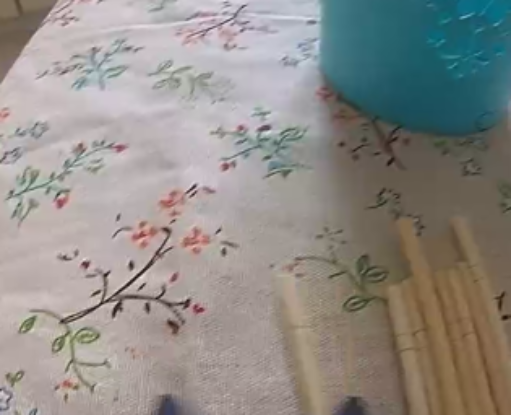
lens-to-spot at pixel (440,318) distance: 13.8 centimetres.
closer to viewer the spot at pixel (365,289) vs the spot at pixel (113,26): The spot at pixel (365,289).
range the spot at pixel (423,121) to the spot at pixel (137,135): 12.3 centimetres.
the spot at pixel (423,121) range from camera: 19.6 centimetres.
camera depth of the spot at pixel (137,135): 19.5 centimetres.
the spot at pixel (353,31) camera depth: 18.5 centimetres.
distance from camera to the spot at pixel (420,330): 13.7 centimetres.
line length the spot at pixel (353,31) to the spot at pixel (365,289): 10.8 centimetres.
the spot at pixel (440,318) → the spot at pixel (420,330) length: 0.8 centimetres.
